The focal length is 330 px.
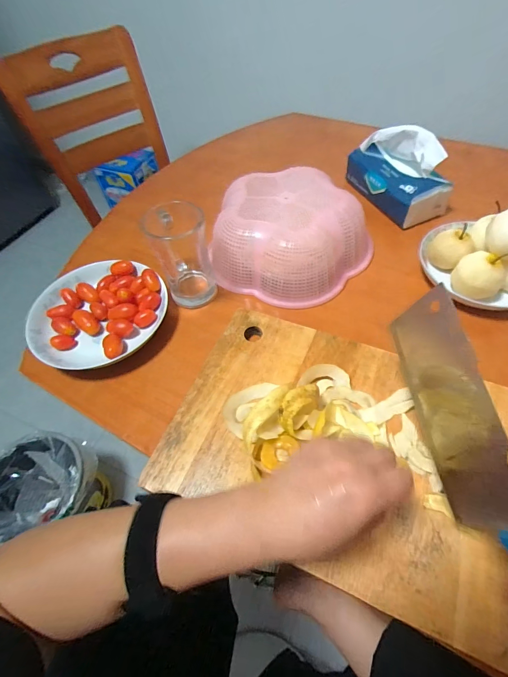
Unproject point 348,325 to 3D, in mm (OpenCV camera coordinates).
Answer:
(130, -18, 452)

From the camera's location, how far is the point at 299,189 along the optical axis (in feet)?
1.618

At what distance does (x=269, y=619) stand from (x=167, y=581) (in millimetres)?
815

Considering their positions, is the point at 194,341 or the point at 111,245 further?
the point at 111,245

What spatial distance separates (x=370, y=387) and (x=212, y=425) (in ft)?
0.615

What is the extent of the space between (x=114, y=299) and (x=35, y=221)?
5.588ft

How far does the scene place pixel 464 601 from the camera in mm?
271

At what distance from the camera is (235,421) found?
1.193 ft

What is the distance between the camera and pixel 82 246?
1.936ft

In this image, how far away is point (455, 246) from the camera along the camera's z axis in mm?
457

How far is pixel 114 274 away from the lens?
19.59 inches

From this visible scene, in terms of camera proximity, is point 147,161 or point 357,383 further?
point 147,161

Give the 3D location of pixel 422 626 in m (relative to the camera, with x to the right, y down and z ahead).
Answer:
(0.134, 0.230, 0.262)

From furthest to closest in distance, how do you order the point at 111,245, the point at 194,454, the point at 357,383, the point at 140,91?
the point at 140,91
the point at 111,245
the point at 357,383
the point at 194,454

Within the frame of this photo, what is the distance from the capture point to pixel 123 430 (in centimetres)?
39.0

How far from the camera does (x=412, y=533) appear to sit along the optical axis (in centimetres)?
30.0

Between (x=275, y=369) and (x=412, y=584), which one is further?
(x=275, y=369)

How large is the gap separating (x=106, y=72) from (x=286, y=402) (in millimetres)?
1227

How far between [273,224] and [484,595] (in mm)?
440

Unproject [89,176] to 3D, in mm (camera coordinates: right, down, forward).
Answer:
(-851, -837, 1702)

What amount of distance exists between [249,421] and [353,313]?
0.236 meters

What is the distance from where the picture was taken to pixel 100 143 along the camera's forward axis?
1085 millimetres

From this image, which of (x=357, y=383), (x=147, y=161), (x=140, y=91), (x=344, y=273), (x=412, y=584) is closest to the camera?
(x=412, y=584)
